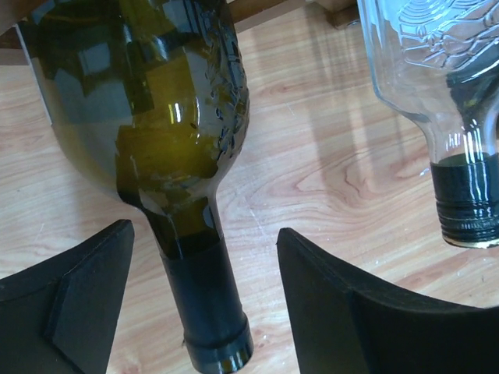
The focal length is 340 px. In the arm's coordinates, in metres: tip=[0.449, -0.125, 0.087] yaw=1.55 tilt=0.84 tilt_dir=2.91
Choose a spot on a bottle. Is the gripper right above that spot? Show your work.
Bottle: at (135, 60)
Going straight down, the gripper lands at: (204, 232)
Offset right in the picture ≈ -0.031 m
Offset up in the picture ≈ 0.058 m
Picture right, in the arm's axes = (cos(yaw), sin(yaw)) = (cos(1.55), sin(1.55)) = (0.021, 1.000)
Picture up, in the arm's axes = (-sin(yaw), cos(yaw)) = (-1.000, 0.021)
Move = offset right × picture right + offset up × picture up = -0.031 × (0.021, 1.000) + 0.058 × (-1.000, 0.021) = (-0.059, -0.030) m
Goal = tip + move = (0.449, -0.125) + (-0.059, -0.030) = (0.390, -0.155) m
Distance to move = √((-0.059)² + (-0.030)²) = 0.066 m
Lined up (within 0.02 m)? 0.066 ≥ 0.02, so no
